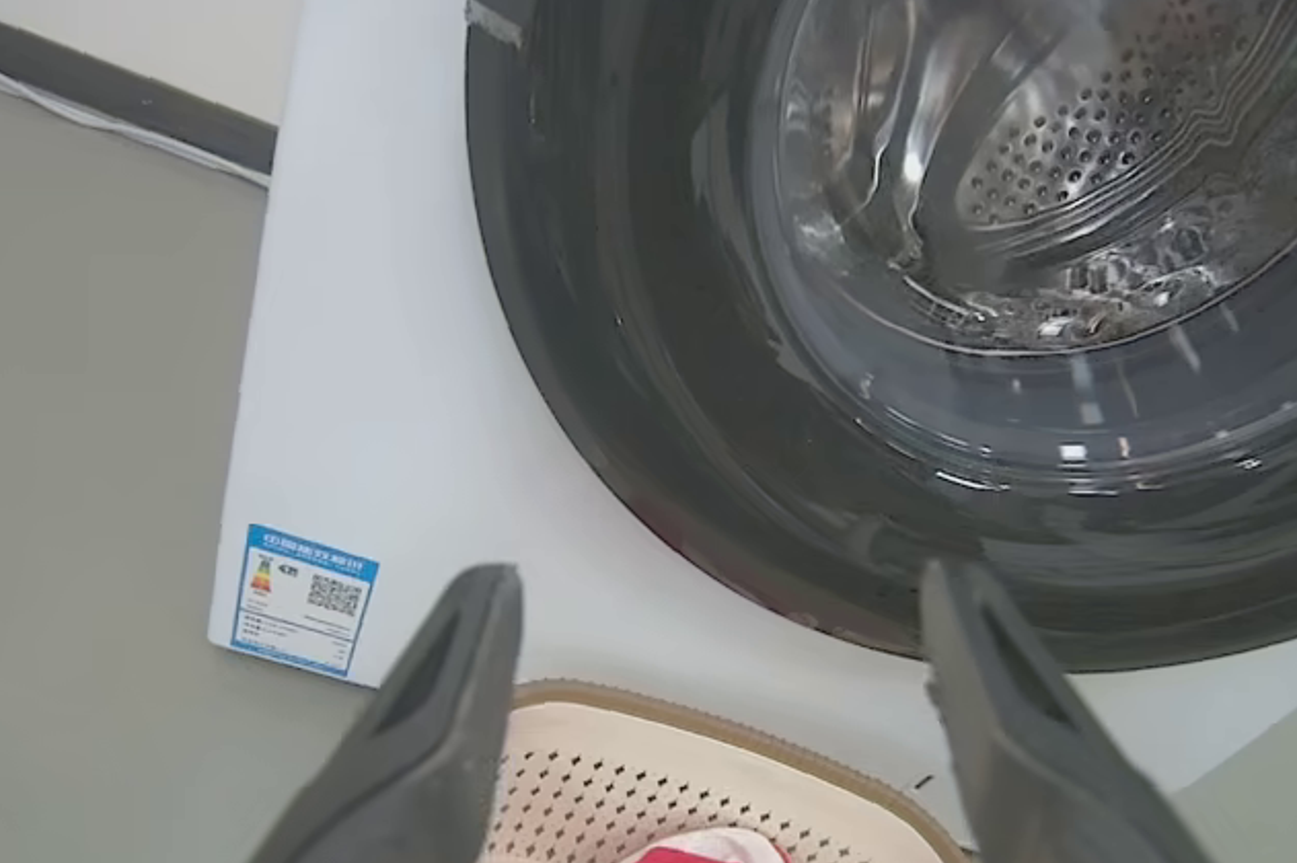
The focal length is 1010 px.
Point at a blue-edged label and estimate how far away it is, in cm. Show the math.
Location: (307, 584)
Opposite edges: (239, 584), (363, 621)
Size in the image = √((363 − 239)² + (621 − 584)²) = 129 px
True size ≈ 7.0 cm
Depth = focal length × true size / size in the image = 1010 × 7.0 / 129 = 54.8 cm
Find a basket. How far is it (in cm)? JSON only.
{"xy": [627, 769], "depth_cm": 56.4}
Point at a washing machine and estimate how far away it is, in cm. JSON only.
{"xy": [1094, 163], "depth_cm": 41.2}
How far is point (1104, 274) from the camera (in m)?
0.443
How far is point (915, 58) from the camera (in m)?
0.380
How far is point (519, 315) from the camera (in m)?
0.404
